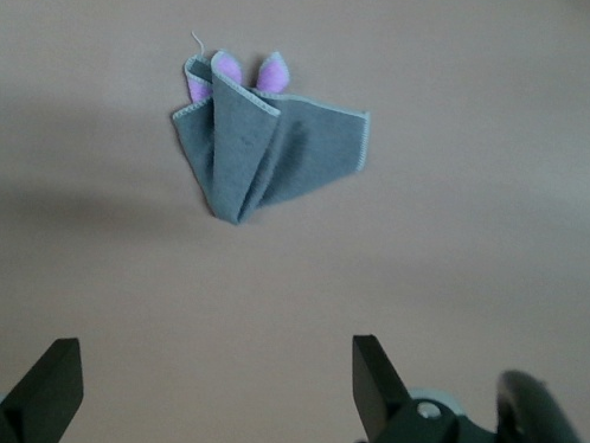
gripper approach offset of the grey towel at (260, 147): 23.2 cm
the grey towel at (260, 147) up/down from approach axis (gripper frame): Up: 5.5 cm
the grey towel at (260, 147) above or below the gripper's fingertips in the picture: Above
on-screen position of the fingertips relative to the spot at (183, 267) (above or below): Below
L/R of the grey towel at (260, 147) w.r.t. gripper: Right
